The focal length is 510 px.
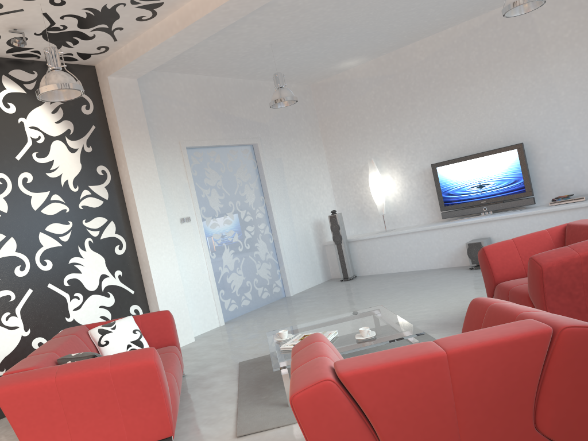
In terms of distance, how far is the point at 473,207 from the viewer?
759 centimetres

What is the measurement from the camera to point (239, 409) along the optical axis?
365cm

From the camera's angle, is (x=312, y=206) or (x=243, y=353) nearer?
(x=243, y=353)

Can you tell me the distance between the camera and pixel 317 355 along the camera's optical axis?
2.16 m

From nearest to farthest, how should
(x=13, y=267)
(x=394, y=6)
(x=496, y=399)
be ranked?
(x=496, y=399)
(x=13, y=267)
(x=394, y=6)

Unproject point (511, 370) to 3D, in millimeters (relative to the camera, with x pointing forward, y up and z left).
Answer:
(1809, -531, -772)

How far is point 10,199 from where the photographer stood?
201 inches

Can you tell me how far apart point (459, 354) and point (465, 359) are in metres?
0.03

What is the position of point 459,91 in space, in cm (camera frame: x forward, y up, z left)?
(770, 196, -250)

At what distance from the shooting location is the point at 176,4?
4896 mm

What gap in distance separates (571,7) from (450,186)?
2806 millimetres

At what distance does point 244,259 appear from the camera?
24.8 ft

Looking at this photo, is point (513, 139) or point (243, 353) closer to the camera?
point (243, 353)

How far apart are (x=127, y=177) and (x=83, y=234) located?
0.84 m

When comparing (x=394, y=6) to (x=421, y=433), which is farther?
(x=394, y=6)

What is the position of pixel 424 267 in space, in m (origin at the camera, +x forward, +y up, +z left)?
(7.84, -0.73, -2.01)

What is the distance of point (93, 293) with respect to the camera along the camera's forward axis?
561cm

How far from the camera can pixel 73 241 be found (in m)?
5.53

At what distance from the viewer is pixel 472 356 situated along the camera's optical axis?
5.88 feet

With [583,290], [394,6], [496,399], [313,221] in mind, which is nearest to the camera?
[496,399]

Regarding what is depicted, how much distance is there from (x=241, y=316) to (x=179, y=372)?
3.30 m

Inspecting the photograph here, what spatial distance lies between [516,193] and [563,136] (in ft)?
3.17

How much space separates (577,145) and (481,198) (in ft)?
4.64
